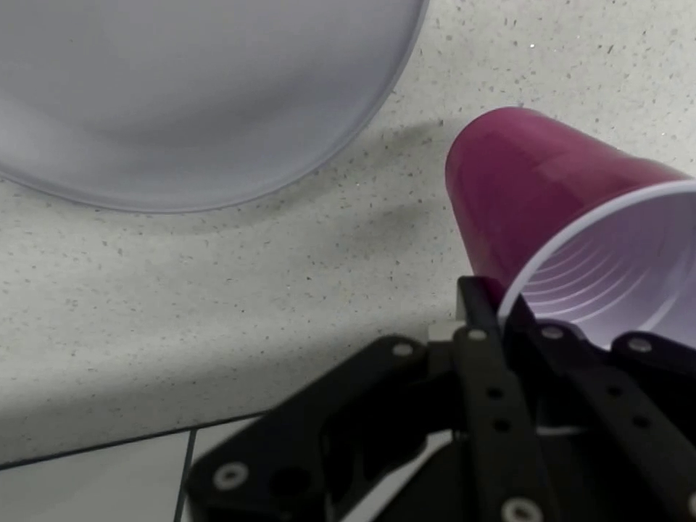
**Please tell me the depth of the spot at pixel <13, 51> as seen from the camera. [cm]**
25.3 cm.

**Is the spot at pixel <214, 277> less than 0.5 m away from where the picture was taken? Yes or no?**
Yes.

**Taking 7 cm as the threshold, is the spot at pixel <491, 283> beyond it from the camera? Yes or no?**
Yes.

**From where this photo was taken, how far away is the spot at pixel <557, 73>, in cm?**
27.6 cm.

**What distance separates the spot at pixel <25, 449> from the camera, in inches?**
17.2 in.

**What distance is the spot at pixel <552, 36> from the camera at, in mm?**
264 mm.

